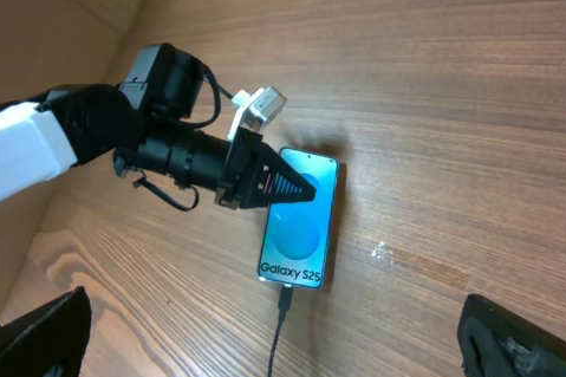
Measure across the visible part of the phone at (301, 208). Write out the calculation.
Physical size ≈ 14.1 cm
Edge pixels: (288, 284), (312, 153)
Apparent size = √((312 - 288)² + (284 - 153)²) = 133 px
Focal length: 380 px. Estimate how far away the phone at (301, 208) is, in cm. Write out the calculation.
Distance = focal length · physical size / apparent size = 380 · 14.1 / 133 = 40.3 cm
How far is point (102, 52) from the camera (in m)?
0.841
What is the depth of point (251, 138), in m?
0.371
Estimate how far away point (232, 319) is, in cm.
46.2
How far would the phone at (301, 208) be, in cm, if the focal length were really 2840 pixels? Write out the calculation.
Distance = focal length · physical size / apparent size = 2840 · 14.1 / 133 = 301.1 cm
